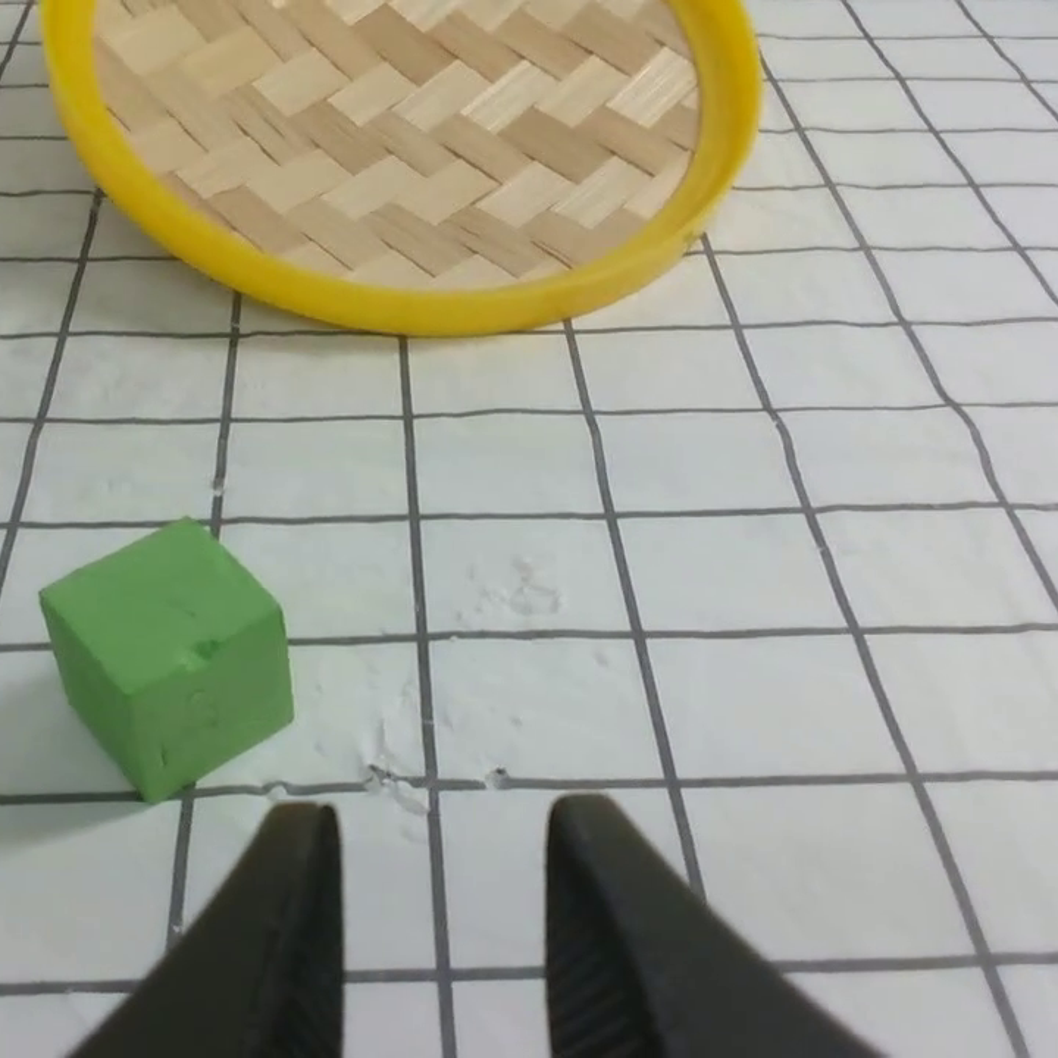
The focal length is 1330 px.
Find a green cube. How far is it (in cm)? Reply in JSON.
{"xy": [165, 622], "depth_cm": 24.8}
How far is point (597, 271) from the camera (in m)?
0.38
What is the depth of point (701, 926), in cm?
9.2
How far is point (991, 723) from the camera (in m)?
0.28
